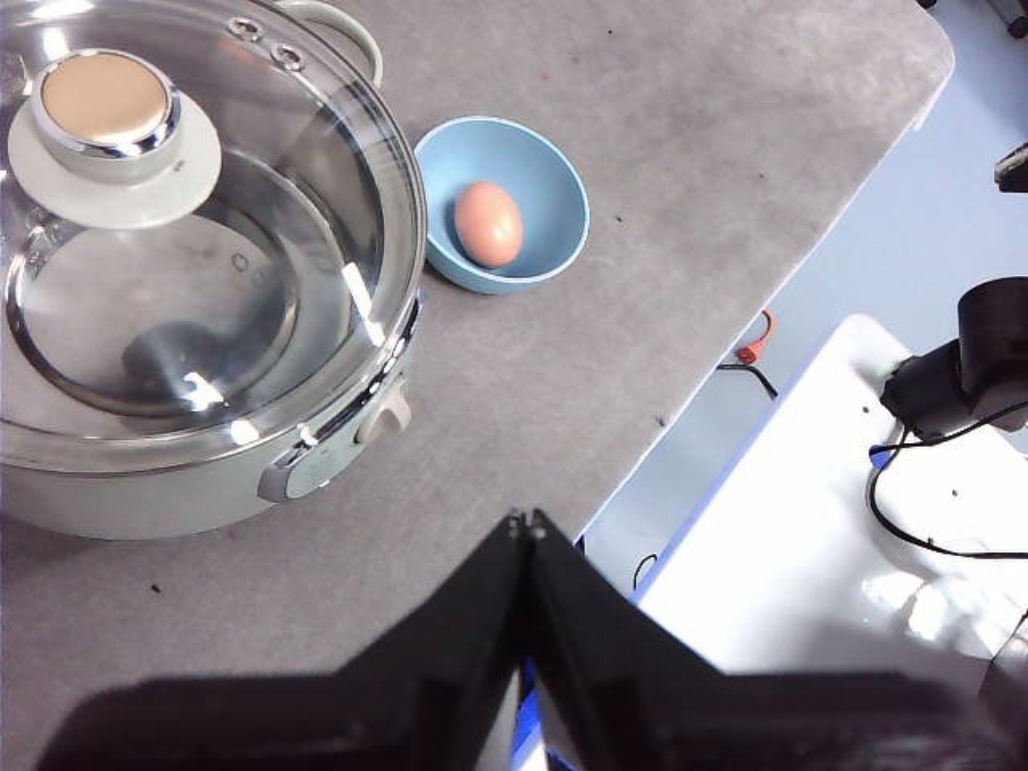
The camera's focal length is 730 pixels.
the egg, width
4.3 centimetres
